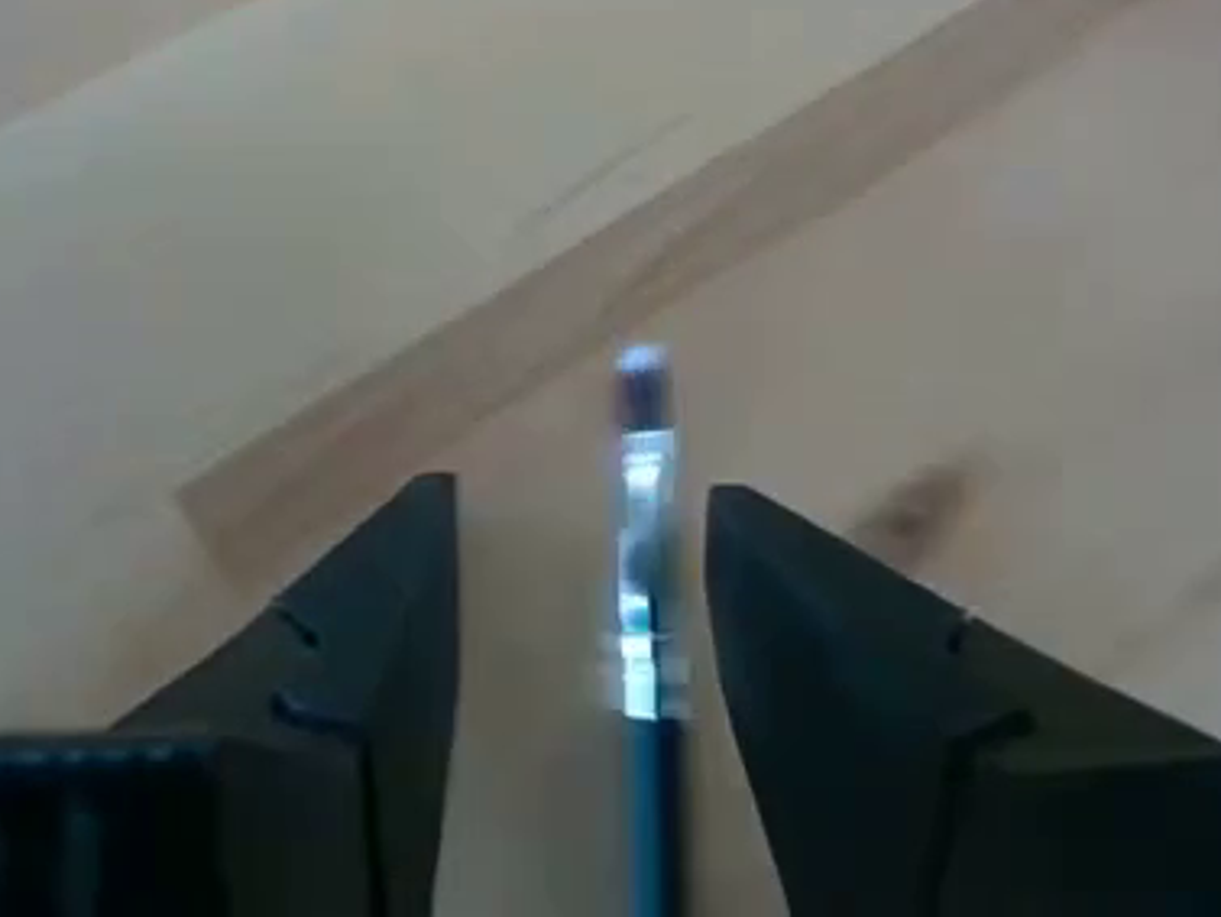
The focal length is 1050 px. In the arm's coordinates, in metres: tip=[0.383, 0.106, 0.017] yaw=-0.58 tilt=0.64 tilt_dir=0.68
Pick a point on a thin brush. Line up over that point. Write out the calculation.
Thin brush: at (639, 601)
Spot straight below the gripper: (584, 530)
Error right in the picture ≈ 0.006 m
Error up in the picture ≈ -0.007 m
Picture right, in the arm's axes = (cos(yaw), sin(yaw)) = (cos(-0.58), sin(-0.58)) = (0.836, -0.548)
Picture up, in the arm's axes = (-sin(yaw), cos(yaw)) = (0.548, 0.836)
Move = error right × picture right + error up × picture up = 0.006 × (0.836, -0.548) + (-0.007) × (0.548, 0.836) = (0.001, -0.009) m
New position = tip + move = (0.383, 0.106) + (0.001, -0.009) = (0.384, 0.097) m
Length of the move = √(0.001² + (-0.009)²) = 0.009 m
Lined up to begin with (within 0.02 m)? 0.009 < 0.02, so yes
